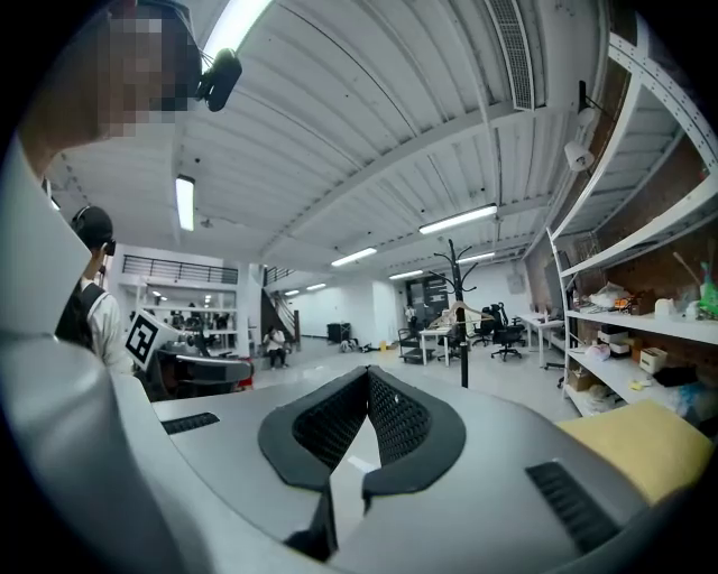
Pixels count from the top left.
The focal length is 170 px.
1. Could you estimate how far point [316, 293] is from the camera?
6.40 meters
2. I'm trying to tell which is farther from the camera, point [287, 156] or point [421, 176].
point [421, 176]
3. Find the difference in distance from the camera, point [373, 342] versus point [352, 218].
2.48 meters
